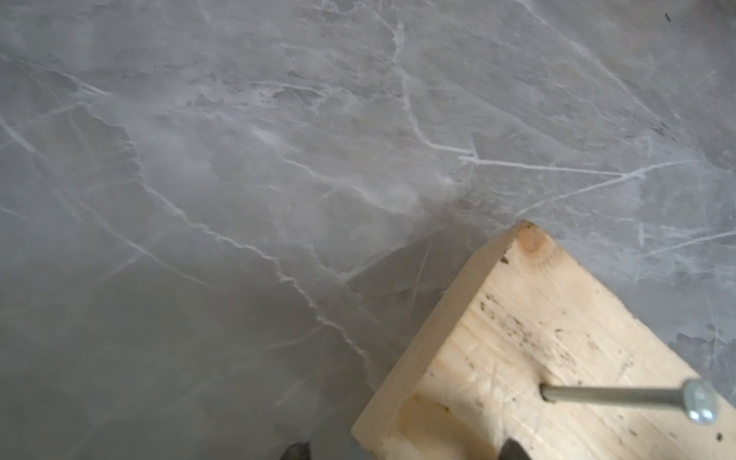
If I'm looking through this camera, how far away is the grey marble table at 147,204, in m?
Around 0.139 meters
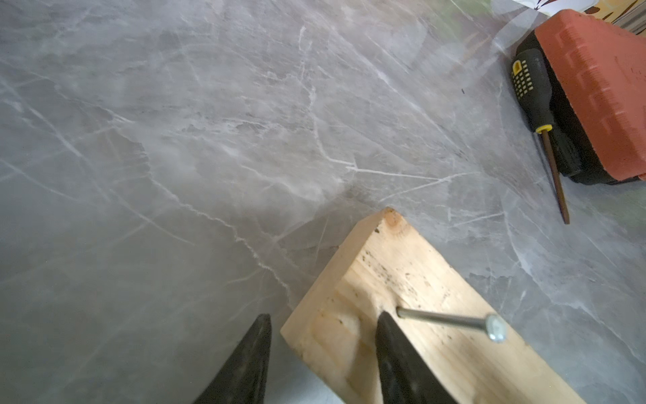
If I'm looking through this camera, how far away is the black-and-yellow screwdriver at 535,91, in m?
Around 0.254 meters
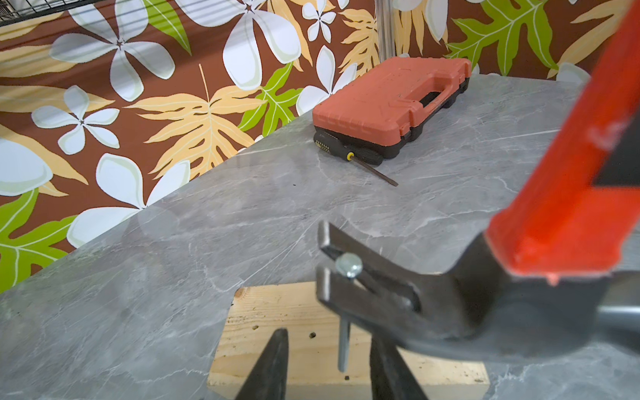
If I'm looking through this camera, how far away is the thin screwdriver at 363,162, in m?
Around 0.420 meters
